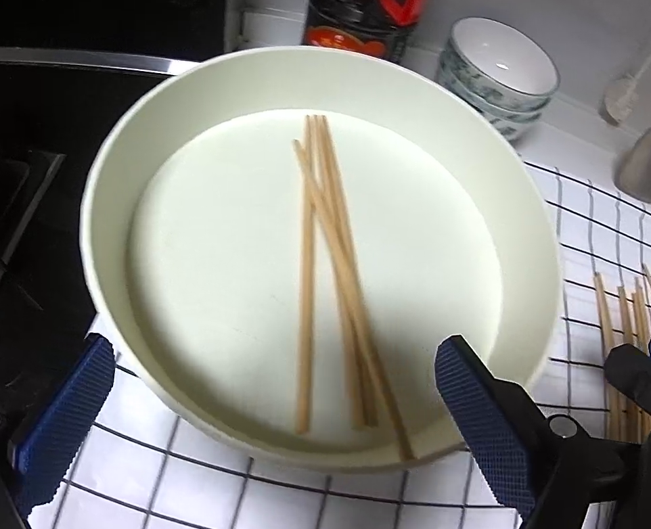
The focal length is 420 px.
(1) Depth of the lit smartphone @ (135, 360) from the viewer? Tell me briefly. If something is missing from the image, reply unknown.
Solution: unknown
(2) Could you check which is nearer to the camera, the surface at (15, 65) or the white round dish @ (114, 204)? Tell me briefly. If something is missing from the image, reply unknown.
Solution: the white round dish @ (114, 204)
